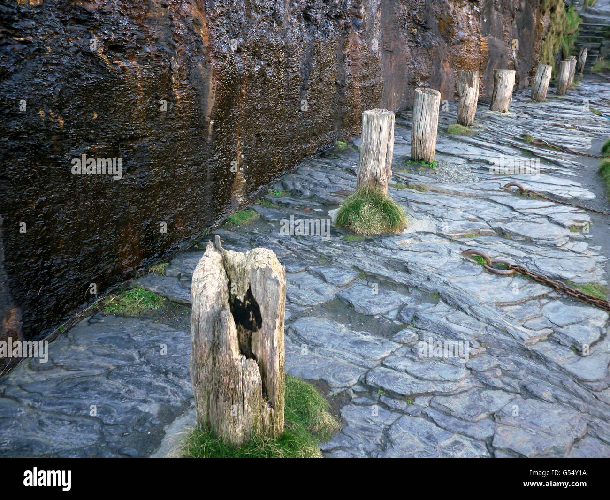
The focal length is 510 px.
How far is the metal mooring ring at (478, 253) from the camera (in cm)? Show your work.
Opposite edges: (462, 252), (492, 264)
Physical size ≈ 37.0 cm
Size in the image = √((492 − 462)² + (264 − 252)²) = 32 px
Depth = focal length × physical size / size in the image = 510 × 37.0 / 32 = 589.7 cm
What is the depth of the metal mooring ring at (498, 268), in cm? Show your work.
Opposite edges: (484, 264), (516, 272)
Physical size ≈ 35.1 cm
Size in the image = √((516 − 484)² + (272 − 264)²) = 33 px
Depth = focal length × physical size / size in the image = 510 × 35.1 / 33 = 542.5 cm
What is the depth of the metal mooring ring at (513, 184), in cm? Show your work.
Opposite edges: (504, 186), (525, 192)
Physical size ≈ 33.8 cm
Size in the image = √((525 − 504)² + (192 − 186)²) = 22 px
Depth = focal length × physical size / size in the image = 510 × 33.8 / 22 = 783.5 cm
